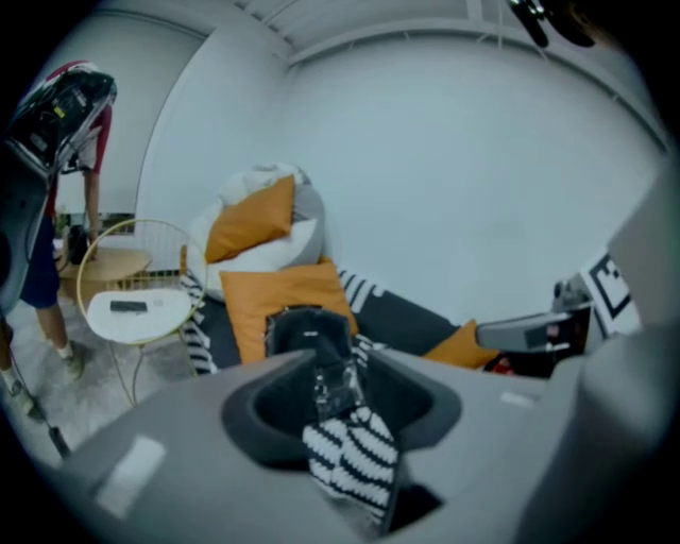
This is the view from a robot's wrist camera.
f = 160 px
Does the spot at pixel (214, 271) or the spot at pixel (283, 132) sit farther from the camera? Answer in a sentence.
Answer:
Of the spot at pixel (214, 271) and the spot at pixel (283, 132), the one with the larger depth is the spot at pixel (283, 132).
what is distance of the spot at pixel (293, 238) to the camera
Answer in a sentence.
Answer:
Relative to the camera, the spot at pixel (293, 238) sits at a depth of 24.0 in.
State how much farther from the camera the spot at pixel (354, 208) is than the spot at pixel (420, 262). Answer in a sentence.
Answer:
How much farther the spot at pixel (354, 208) is than the spot at pixel (420, 262) from the camera: 5.6 in.
Distance from camera to the spot at pixel (286, 306): does it exceed 40 in? Reply YES or NO.
Answer:
NO.
